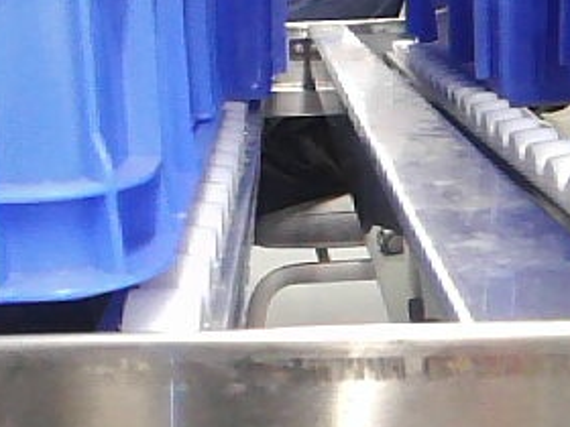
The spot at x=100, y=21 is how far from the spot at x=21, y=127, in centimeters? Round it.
Roughly 3 cm.
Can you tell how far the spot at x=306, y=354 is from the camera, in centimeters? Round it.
Roughly 20 cm.
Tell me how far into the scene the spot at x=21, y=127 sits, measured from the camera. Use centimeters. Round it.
Roughly 24 cm.
